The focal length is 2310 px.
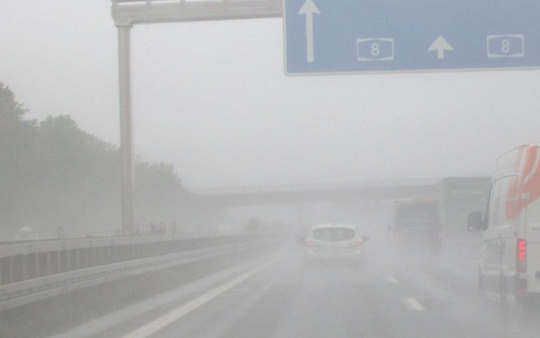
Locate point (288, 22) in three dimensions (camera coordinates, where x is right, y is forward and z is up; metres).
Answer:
(0.54, 66.83, 4.19)

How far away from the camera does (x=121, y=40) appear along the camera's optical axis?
218 feet

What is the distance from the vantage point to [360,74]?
66.8 m

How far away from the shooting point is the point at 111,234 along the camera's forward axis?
66.8 m

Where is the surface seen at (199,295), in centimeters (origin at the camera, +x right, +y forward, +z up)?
(-204, 6681, -360)

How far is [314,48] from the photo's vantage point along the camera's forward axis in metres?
66.9

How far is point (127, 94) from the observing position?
66.8m

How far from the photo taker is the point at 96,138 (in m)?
66.8

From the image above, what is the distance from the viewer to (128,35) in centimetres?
6681

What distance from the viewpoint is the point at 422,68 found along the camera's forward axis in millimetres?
66579

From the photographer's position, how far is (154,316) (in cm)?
6669
